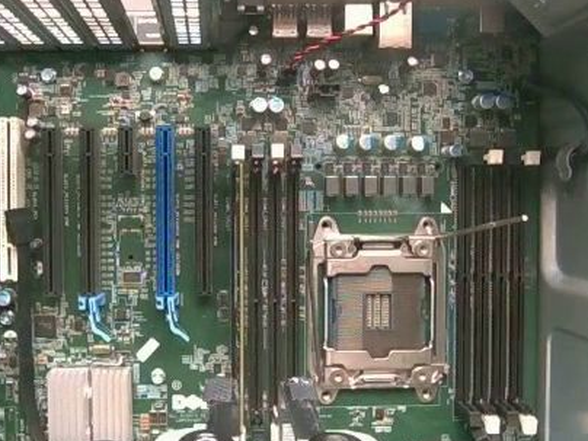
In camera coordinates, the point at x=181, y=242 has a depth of 0.31m.
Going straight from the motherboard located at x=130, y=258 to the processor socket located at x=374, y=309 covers 0.14m.
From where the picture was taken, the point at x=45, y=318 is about 0.30m away.
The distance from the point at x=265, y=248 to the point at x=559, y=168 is 0.16m.
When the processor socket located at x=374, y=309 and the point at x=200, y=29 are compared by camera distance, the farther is the processor socket located at x=374, y=309.
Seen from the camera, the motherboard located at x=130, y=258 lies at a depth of 0.30m.
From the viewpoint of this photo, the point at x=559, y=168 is 0.32m away.
